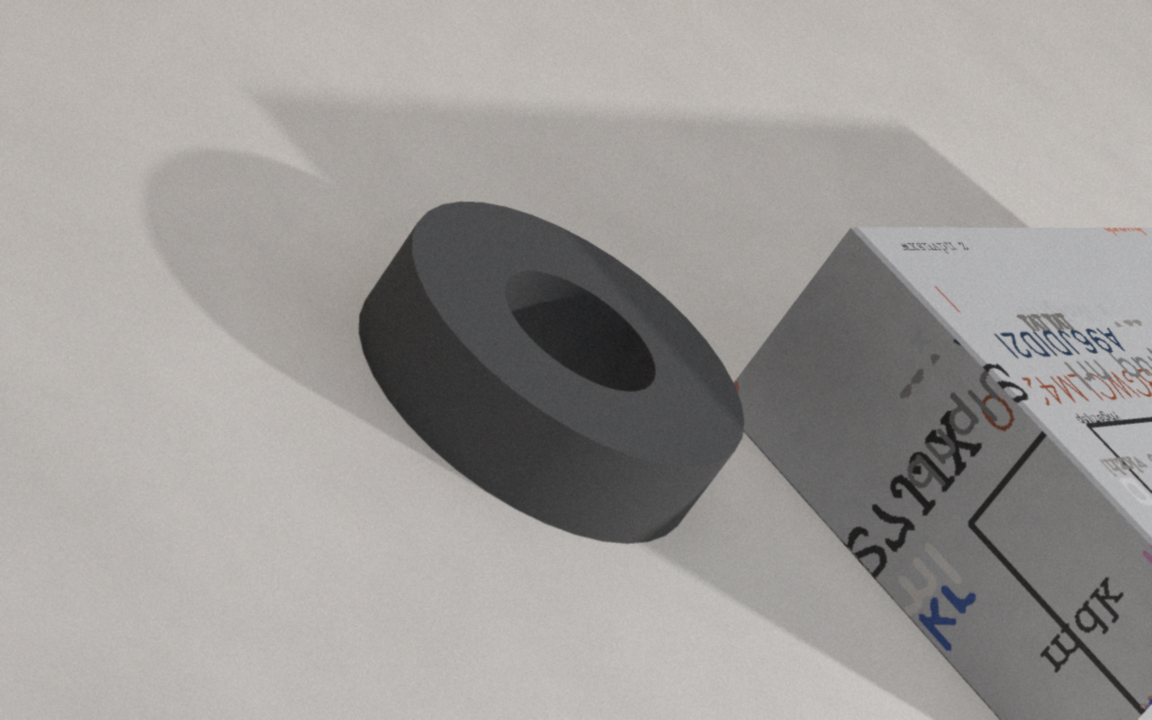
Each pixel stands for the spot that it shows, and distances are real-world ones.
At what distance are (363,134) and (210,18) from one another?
0.038m

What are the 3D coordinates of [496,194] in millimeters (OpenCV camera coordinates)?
(-16, -33, 650)

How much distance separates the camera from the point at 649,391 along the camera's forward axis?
0.576 metres

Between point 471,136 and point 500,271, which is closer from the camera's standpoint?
point 500,271

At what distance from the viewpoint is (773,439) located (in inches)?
24.59

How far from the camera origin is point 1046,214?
82.1cm

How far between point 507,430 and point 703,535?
0.179ft

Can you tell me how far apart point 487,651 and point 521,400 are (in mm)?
51

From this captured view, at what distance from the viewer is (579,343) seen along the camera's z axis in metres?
0.599

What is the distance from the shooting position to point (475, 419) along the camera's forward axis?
1.813 feet

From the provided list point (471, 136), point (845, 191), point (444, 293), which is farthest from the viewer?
point (845, 191)

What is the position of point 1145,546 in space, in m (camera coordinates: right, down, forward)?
(0.102, 0.033, 0.576)

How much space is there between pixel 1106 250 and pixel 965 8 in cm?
24.8

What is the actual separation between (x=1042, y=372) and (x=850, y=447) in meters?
0.039

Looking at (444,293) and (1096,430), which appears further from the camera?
(1096,430)

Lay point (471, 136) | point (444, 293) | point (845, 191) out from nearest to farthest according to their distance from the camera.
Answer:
point (444, 293), point (471, 136), point (845, 191)

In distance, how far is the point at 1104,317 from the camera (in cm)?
64.8

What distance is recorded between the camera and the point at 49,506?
1.580 ft

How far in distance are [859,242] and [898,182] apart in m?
0.173

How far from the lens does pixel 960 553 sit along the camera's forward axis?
60.0cm

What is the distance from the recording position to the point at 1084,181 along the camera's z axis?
2.812 feet

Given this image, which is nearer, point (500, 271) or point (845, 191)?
point (500, 271)

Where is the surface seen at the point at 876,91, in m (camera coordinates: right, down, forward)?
(0.076, -0.068, 0.821)
